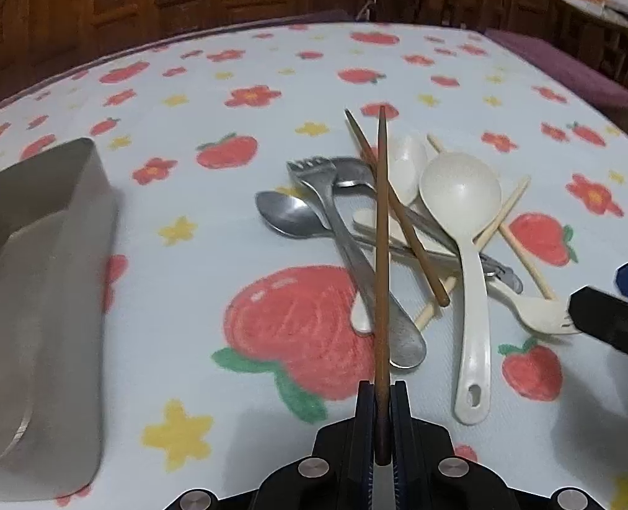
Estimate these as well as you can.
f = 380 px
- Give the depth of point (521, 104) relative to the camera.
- About 37.4 cm from the camera.
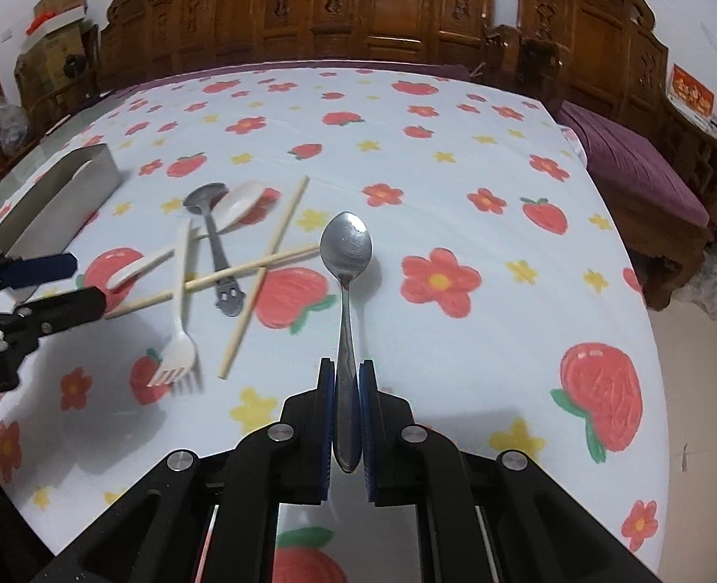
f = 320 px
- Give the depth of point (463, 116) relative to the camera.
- About 38.8 cm from the camera.
